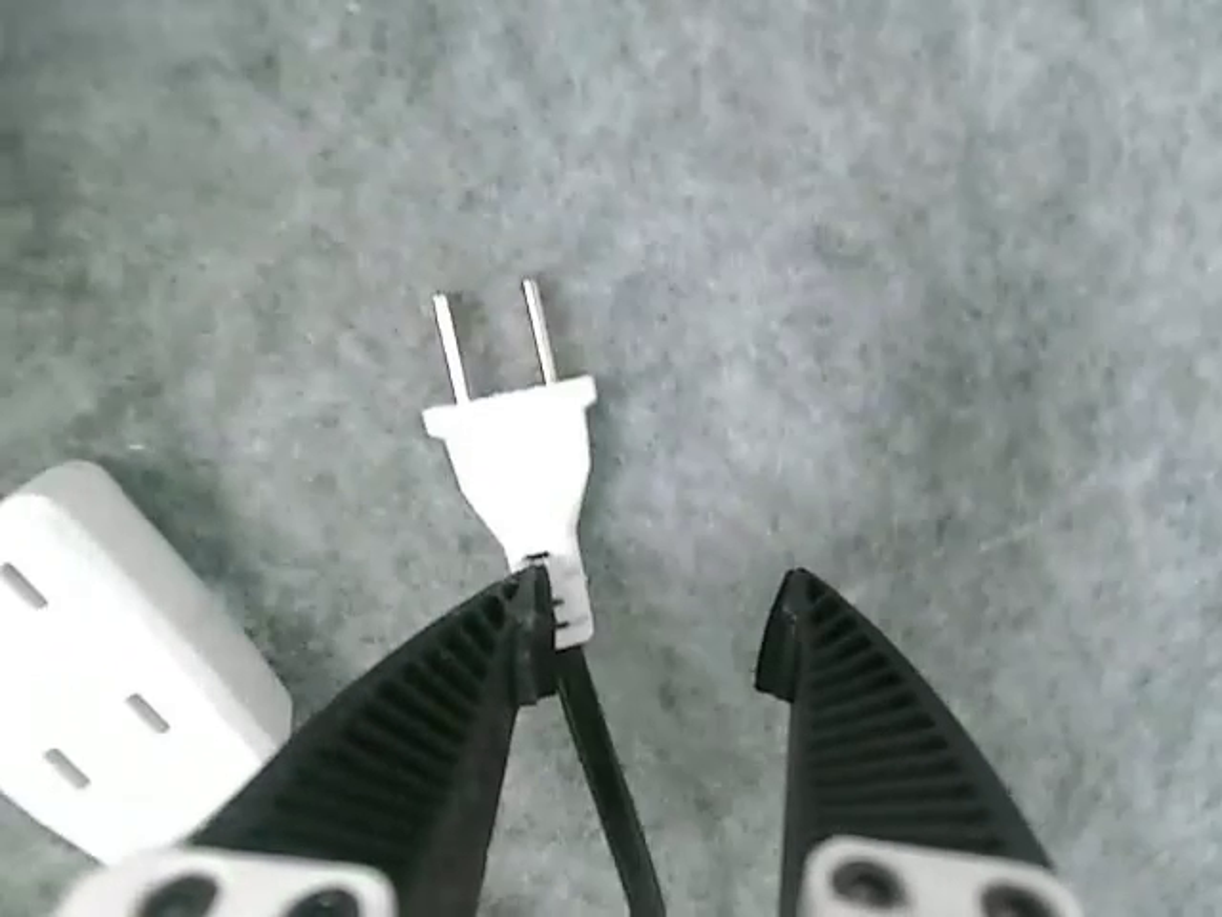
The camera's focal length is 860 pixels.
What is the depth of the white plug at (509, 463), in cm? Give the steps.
True size: about 2.2 cm
Edge pixels: (451, 463), (588, 464)
Apparent size = sqrt((588 - 451)^2 + (464 - 463)^2) = 137 px
Distance = focal length * true size / apparent size = 860 * 2.2 / 137 = 13.8 cm
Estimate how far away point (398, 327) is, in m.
0.134
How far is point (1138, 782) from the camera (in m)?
0.178
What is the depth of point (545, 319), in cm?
13.8
